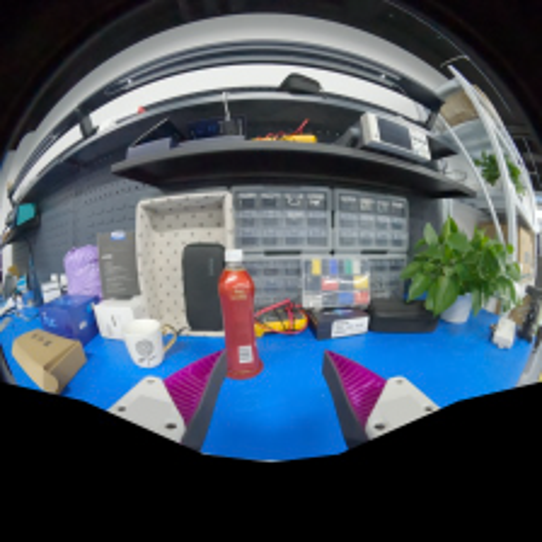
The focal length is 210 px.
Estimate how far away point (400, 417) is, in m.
0.06
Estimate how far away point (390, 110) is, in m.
0.64
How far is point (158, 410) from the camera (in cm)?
6.4
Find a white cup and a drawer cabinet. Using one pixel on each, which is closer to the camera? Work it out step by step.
White cup: at (146, 344), depth: about 32.9 cm
Drawer cabinet: at (327, 238), depth: about 58.7 cm
Compare the depths: 32.9 < 58.7
Answer: white cup
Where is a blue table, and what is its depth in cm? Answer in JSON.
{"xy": [279, 400], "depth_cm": 28.8}
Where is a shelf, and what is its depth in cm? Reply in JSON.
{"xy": [267, 158], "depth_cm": 47.8}
